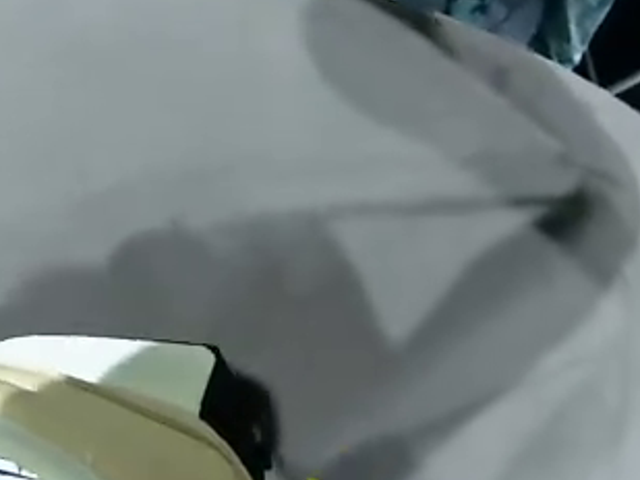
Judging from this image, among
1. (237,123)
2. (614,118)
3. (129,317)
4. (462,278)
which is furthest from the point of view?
(614,118)

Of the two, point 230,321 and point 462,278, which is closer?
point 230,321

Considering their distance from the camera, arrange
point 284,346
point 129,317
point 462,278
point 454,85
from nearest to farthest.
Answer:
1. point 129,317
2. point 284,346
3. point 462,278
4. point 454,85

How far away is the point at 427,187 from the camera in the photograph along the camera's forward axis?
1.054 ft

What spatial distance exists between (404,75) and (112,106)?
225 mm

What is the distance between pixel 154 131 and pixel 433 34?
26.6cm

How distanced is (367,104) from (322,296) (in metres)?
0.152

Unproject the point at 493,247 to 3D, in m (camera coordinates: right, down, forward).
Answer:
(0.138, 0.002, 0.330)

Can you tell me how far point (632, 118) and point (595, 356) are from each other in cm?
35.5

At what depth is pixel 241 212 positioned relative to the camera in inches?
10.69

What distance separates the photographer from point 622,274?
388 mm

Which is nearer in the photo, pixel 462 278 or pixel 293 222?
pixel 293 222

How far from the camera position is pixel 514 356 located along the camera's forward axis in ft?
1.029

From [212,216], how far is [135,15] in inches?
7.02

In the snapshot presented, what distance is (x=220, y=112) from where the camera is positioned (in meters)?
0.284

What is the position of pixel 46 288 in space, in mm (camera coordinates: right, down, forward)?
(-161, 23, 223)

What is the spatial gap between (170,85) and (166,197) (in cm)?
8.4

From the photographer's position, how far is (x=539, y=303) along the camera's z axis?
13.16 inches

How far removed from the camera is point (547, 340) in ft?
1.080

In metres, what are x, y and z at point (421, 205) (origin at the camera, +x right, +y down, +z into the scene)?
(0.074, -0.026, 0.316)

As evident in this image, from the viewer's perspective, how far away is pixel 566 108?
41.5 cm

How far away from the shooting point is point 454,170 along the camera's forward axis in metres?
0.334

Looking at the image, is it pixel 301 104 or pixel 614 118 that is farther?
pixel 614 118
